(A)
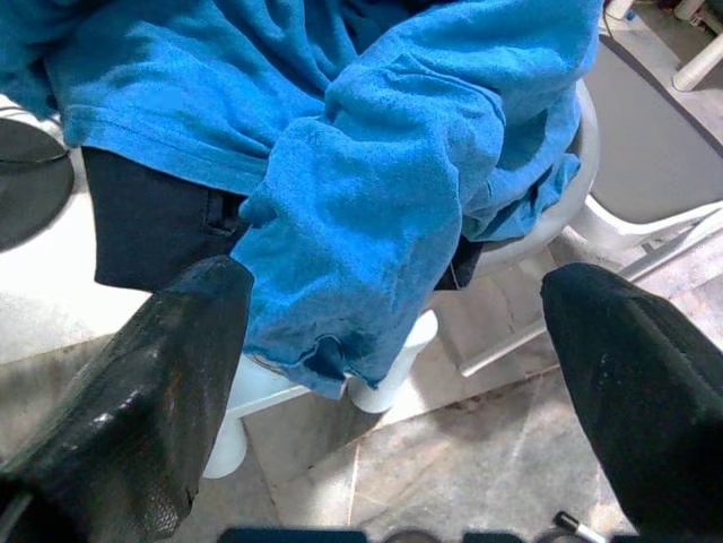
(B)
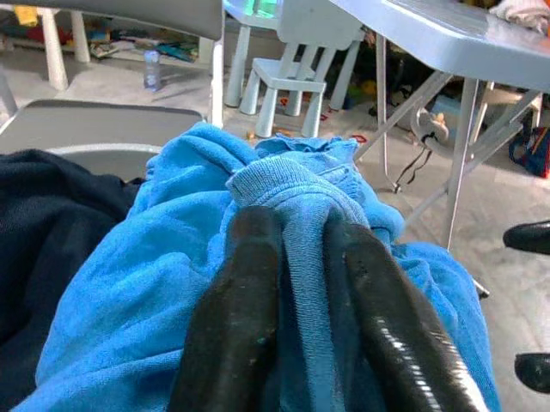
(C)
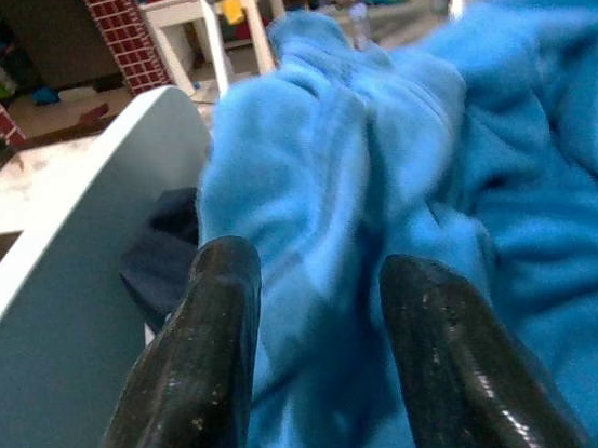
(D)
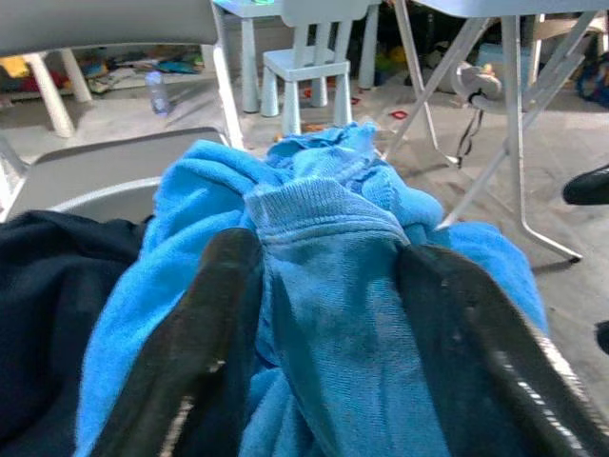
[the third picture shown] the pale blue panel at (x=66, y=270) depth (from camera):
251 mm
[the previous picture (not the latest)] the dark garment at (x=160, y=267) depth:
234 mm
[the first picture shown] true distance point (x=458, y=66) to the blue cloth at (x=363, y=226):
67 mm
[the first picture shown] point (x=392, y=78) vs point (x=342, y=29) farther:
point (x=342, y=29)
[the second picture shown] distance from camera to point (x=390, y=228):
158 mm
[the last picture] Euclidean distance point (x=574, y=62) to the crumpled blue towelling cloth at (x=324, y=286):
927 mm
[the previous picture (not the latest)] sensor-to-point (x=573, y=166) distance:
162 mm
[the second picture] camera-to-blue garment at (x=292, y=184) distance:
101 mm
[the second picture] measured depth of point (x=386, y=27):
524 mm
